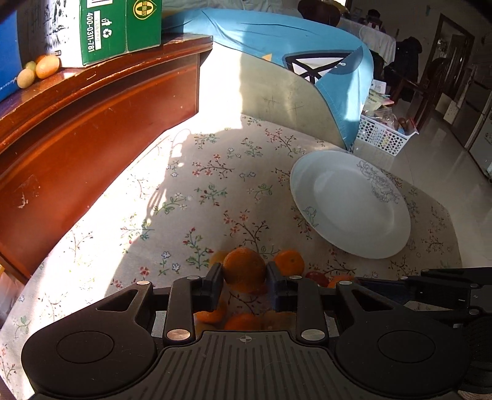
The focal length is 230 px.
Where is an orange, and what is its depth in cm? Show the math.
Position in the image: (244, 271)
Opposite edges: (244, 247), (244, 293)
Span in pixels = 293 - 247 = 46 px
Physical span ~ 3.1 cm
Depth = focal length * physical span / span in pixels = 230 * 3.1 / 46 = 15.5 cm
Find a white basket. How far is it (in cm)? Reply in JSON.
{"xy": [385, 136], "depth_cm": 107.0}
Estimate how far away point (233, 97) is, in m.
0.418
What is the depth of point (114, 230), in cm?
24.3
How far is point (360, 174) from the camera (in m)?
0.355
